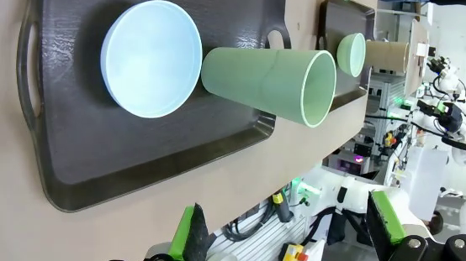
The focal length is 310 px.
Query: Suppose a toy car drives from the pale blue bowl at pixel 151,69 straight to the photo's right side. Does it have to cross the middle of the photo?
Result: yes
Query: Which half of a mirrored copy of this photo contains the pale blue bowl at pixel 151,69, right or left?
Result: right
